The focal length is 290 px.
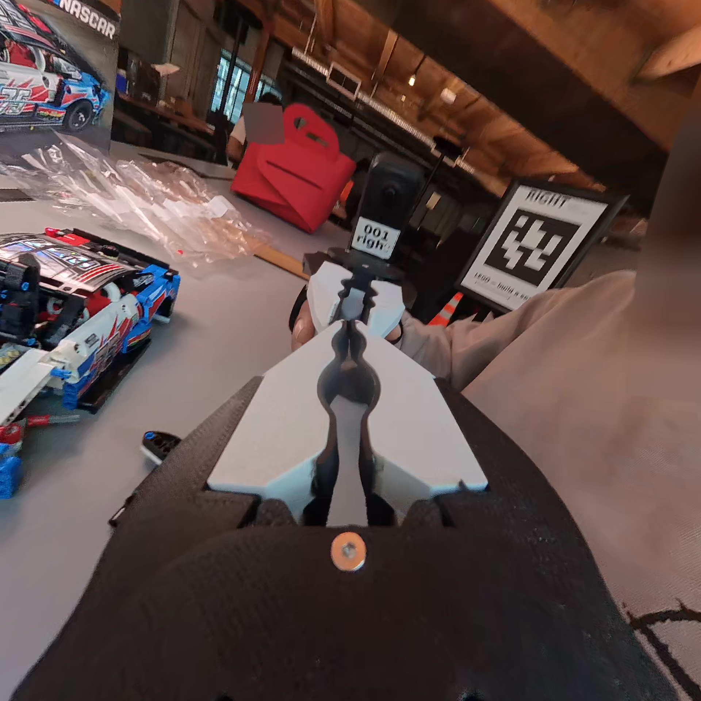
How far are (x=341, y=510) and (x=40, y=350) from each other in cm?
23.1

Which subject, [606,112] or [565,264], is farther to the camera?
[606,112]

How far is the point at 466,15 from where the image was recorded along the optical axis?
9.258ft

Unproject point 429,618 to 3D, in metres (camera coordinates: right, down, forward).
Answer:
(0.012, 0.039, 0.043)

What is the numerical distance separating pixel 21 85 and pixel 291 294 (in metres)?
0.449

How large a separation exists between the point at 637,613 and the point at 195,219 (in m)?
0.652

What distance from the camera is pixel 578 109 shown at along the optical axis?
3.179m

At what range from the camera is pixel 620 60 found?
2.987m

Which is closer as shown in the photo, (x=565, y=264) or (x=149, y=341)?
(x=149, y=341)

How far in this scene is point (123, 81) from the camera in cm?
223.9

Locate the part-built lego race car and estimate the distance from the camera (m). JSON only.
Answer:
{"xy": [76, 314], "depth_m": 0.196}

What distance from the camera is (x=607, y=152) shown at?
337.9 cm

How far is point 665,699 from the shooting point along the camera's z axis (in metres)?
0.039

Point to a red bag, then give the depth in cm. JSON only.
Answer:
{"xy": [295, 178], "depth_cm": 90.4}

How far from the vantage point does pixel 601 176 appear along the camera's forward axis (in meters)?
3.533

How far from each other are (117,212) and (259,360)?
0.335 meters

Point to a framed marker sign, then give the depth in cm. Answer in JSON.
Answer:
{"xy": [539, 242], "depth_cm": 69.7}

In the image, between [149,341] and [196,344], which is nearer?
[149,341]

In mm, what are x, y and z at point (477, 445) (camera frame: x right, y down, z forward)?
(32, 24, 74)

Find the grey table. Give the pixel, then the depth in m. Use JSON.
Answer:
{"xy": [212, 360], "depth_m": 0.312}

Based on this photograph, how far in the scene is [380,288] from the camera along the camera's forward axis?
221 mm
